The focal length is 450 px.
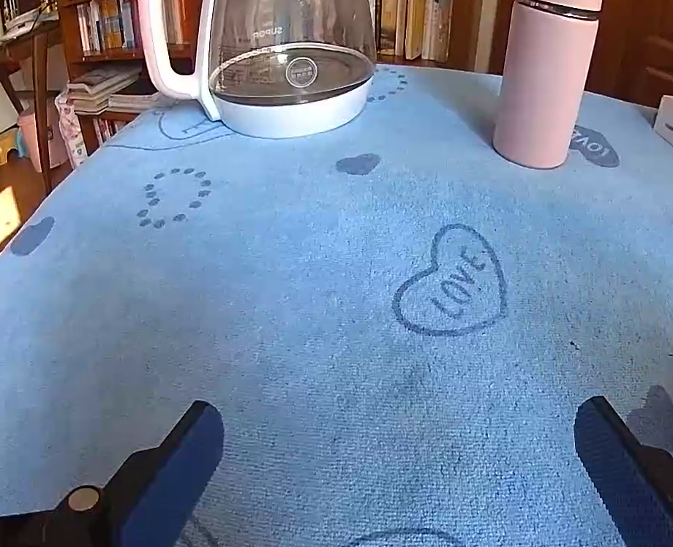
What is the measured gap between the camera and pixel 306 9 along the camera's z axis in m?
0.314

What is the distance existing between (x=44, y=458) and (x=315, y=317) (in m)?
0.148

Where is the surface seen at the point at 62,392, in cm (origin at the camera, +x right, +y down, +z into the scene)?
(-13.3, 5.5, 18.2)

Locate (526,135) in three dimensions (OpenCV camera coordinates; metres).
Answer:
(0.142, -0.106, 0.309)

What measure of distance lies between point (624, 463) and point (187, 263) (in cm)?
22.3

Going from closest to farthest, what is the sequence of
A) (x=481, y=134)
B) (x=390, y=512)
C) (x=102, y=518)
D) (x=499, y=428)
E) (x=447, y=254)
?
(x=102, y=518) → (x=390, y=512) → (x=499, y=428) → (x=447, y=254) → (x=481, y=134)

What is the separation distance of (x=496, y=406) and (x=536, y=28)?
0.811 feet

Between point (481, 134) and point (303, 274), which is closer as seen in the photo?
point (303, 274)

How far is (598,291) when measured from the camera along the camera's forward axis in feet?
0.729

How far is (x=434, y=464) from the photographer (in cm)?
16.0

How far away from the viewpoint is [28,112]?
5.731 ft

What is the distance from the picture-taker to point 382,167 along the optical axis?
31.0 centimetres

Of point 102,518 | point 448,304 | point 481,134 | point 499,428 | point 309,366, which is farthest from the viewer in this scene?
point 481,134

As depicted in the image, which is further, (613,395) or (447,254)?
(447,254)

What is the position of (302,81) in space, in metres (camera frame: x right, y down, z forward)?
(-0.029, -0.147, 0.324)

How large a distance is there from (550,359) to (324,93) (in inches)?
10.11

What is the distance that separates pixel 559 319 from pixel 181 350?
0.617ft

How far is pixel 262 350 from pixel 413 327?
7.2 centimetres

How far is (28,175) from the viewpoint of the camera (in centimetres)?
196.5

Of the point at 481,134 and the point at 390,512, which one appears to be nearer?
the point at 390,512

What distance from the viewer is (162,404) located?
0.181 metres

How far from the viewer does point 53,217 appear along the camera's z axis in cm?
26.8

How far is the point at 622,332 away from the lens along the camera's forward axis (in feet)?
0.657
